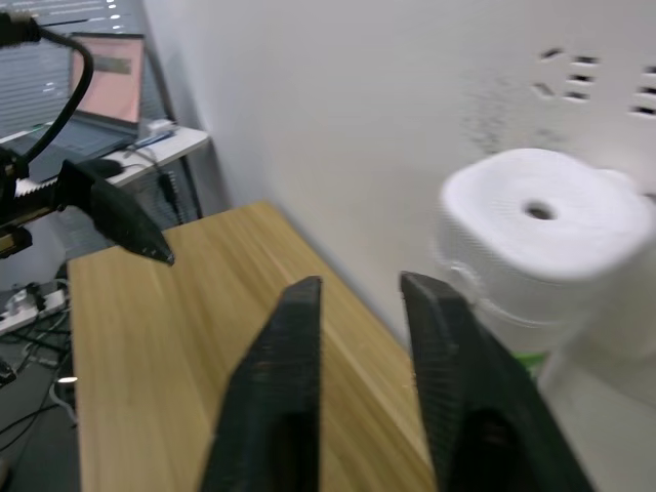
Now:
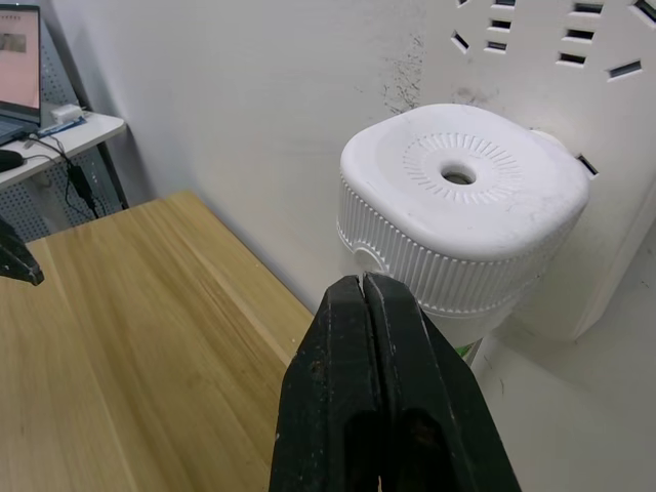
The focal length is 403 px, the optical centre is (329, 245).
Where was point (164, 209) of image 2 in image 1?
[244, 217]
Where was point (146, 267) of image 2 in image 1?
[228, 268]
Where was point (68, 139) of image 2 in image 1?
[160, 151]
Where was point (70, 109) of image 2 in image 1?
[162, 123]
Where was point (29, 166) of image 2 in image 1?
[128, 174]
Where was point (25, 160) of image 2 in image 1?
[124, 168]
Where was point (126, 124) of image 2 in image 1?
[210, 137]
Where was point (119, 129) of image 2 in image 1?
[203, 142]
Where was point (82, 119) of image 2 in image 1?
[172, 132]
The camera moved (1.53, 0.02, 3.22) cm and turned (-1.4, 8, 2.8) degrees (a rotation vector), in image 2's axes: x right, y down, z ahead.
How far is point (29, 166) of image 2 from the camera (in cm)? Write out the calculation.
In image 1: (128, 174)
Lens distortion: too large to triangulate
Depth by eye ≈ 76.7 cm
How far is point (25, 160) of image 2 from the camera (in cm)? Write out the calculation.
In image 1: (124, 168)
Lens distortion: too large to triangulate
Depth by eye ≈ 78.4 cm
